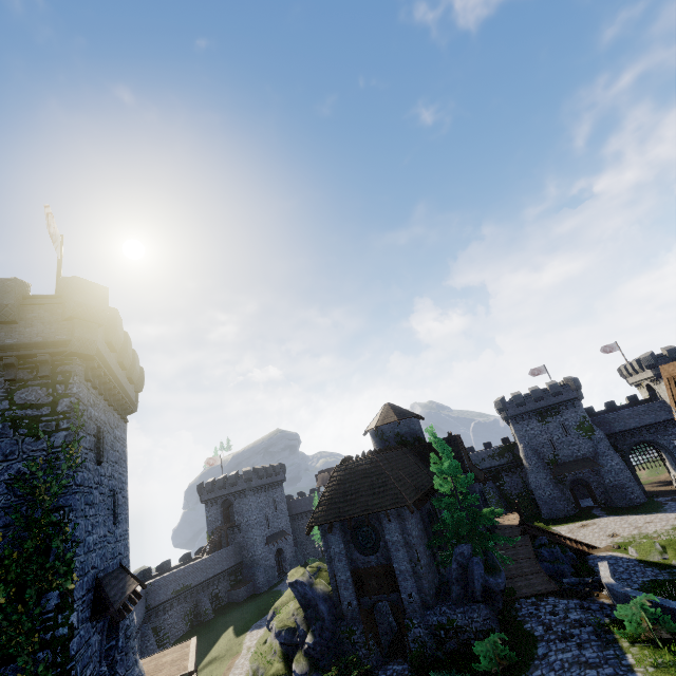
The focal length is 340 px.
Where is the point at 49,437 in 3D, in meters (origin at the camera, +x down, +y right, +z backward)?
(3.58, -10.36, -12.12)

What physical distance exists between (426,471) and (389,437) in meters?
5.46

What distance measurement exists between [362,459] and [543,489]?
38133 mm

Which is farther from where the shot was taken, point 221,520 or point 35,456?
point 221,520

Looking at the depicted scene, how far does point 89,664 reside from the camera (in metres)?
11.5

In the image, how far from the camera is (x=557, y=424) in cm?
4925

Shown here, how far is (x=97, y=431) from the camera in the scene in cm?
1490

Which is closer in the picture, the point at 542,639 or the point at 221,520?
the point at 542,639

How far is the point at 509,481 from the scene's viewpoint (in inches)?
2072

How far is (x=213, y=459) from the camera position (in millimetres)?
58719

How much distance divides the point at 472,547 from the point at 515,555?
8010mm

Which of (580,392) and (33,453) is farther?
(580,392)

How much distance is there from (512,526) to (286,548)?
134ft

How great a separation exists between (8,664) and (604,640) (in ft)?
67.4

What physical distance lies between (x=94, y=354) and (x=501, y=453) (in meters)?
56.3

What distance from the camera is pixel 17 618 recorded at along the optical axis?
998 centimetres

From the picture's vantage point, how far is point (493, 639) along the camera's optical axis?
15102 mm

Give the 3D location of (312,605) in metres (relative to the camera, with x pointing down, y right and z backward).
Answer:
(16.57, -1.60, -20.92)

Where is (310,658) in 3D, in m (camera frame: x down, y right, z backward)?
(17.84, -1.56, -18.81)

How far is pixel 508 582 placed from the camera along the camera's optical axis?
805 inches

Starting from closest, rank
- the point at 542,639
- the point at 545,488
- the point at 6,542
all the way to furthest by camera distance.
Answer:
the point at 6,542, the point at 542,639, the point at 545,488

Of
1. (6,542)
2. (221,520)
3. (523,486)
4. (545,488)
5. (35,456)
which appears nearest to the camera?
(6,542)

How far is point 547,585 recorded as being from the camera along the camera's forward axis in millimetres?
18781
